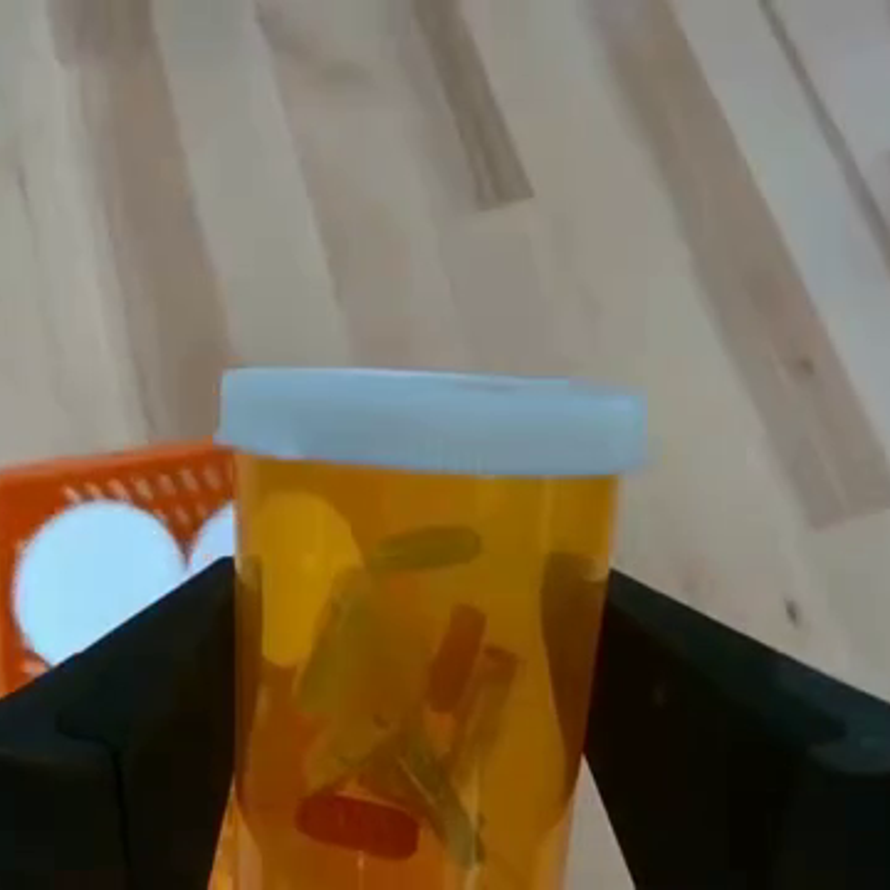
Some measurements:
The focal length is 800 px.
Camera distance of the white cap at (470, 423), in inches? 2.8
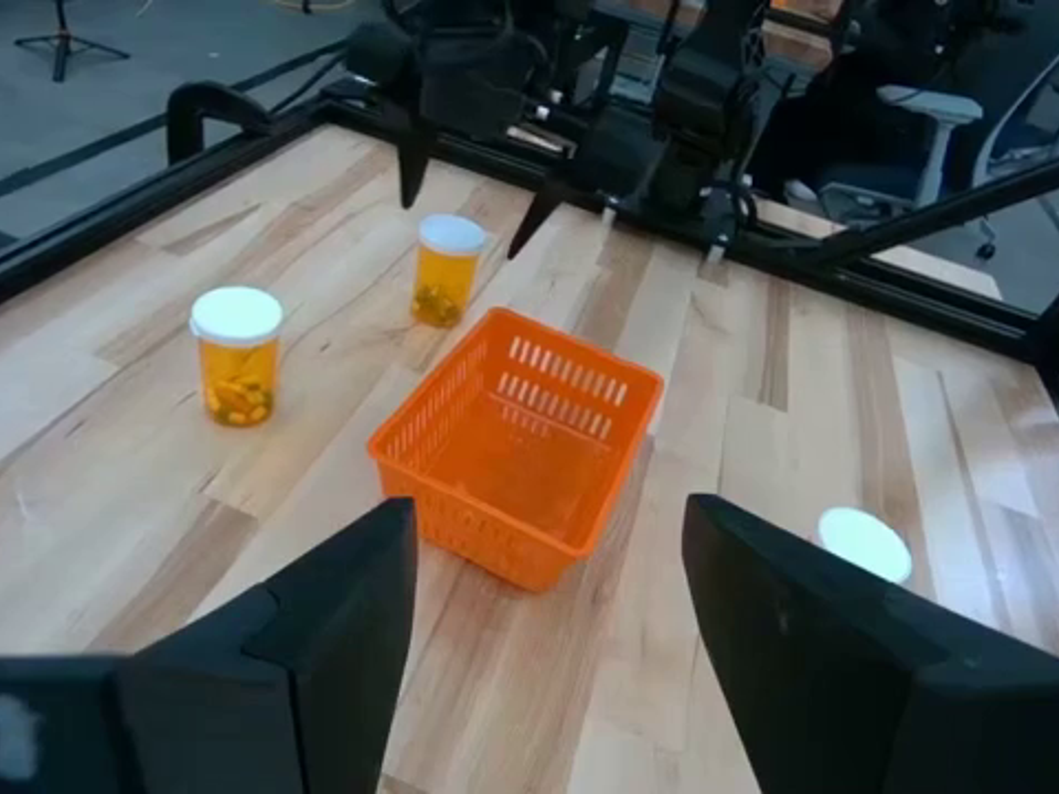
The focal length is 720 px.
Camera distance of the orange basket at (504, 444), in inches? 17.0
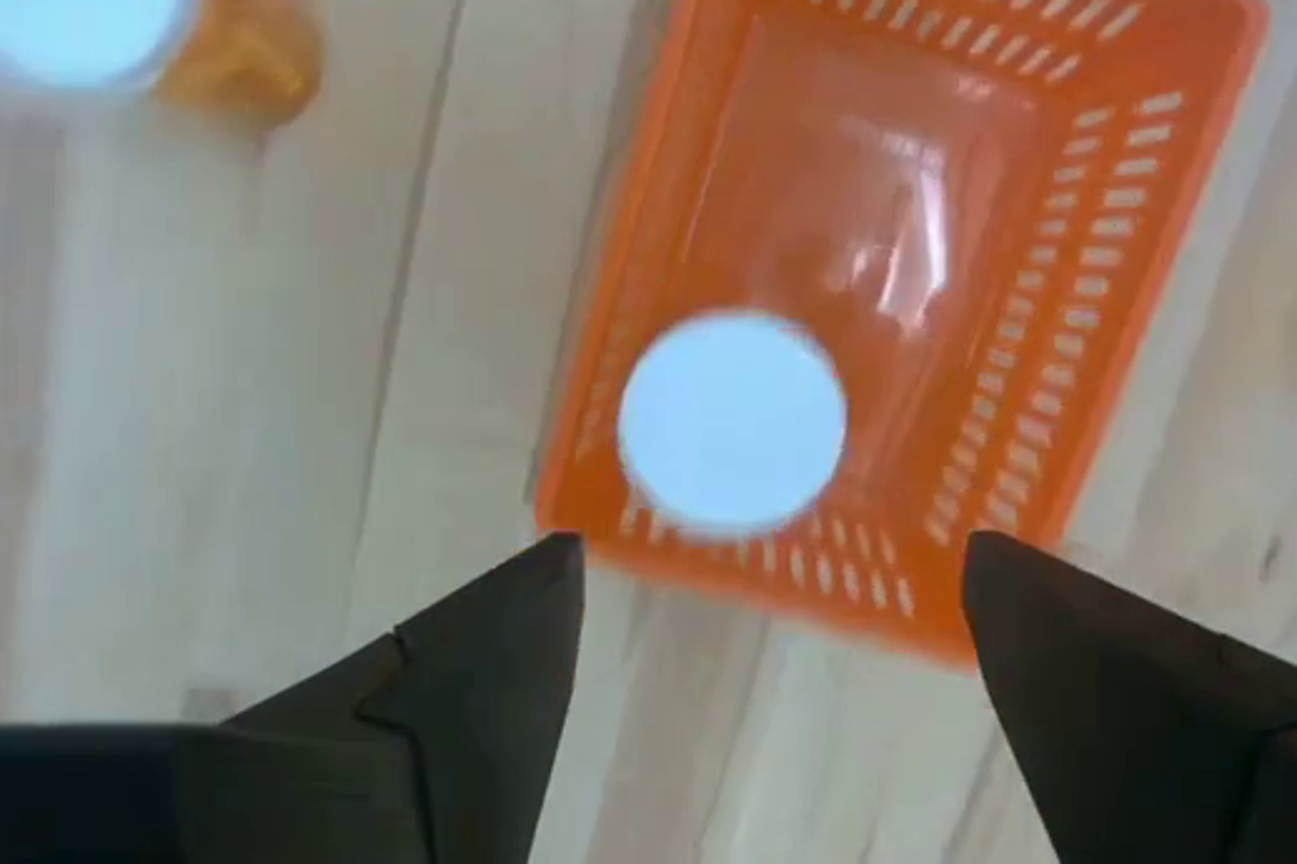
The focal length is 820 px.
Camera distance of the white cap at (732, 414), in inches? 6.4
